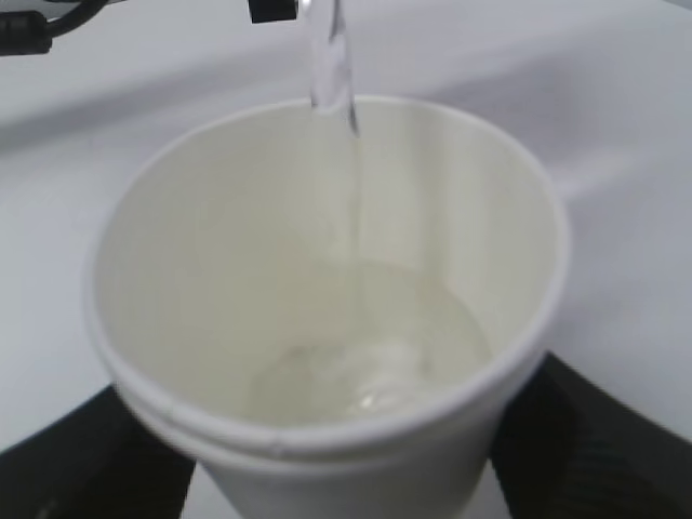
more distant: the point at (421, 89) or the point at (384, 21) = point at (384, 21)
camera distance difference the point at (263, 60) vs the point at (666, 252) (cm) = 22.5
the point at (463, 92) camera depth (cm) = 36.3
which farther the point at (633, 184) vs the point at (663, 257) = point at (633, 184)
